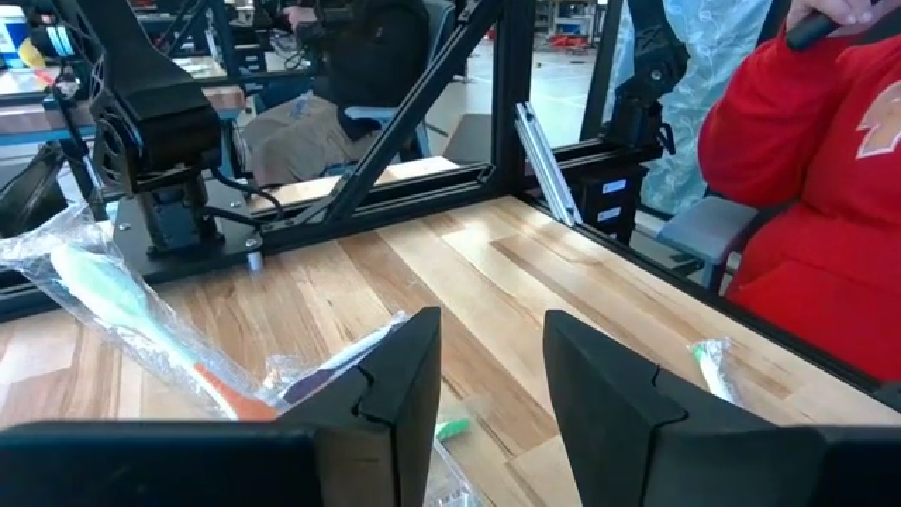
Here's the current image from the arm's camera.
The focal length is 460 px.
Treated as a south-up map, would the green-tipped toothbrush at <454, 426> lie to the south of the wrapped toothbrush at <127, 304>?
Answer: no
Would pulling the wrapped toothbrush at <127, 304> toward the green-tipped toothbrush at <454, 426> mean dragging it to the right in the image?
Answer: yes
Loading items starting from the right side of the image, is the green-tipped toothbrush at <454, 426> loaded after or before the wrapped toothbrush at <127, 304>?
Answer: before
Reading the photo row by row from the top, which of the wrapped toothbrush at <127, 304> or the green-tipped toothbrush at <454, 426> would you reach first?
Answer: the wrapped toothbrush
